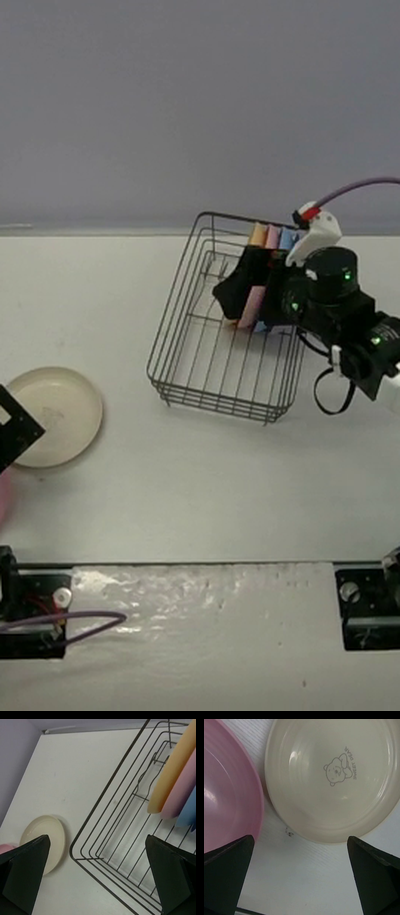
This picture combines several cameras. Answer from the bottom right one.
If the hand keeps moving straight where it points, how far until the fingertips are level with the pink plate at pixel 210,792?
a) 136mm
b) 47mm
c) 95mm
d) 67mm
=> b)
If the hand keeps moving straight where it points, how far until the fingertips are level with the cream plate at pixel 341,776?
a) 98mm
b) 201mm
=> a)
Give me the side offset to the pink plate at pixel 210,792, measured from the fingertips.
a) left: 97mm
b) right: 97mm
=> a)
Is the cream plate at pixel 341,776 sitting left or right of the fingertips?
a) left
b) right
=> b)
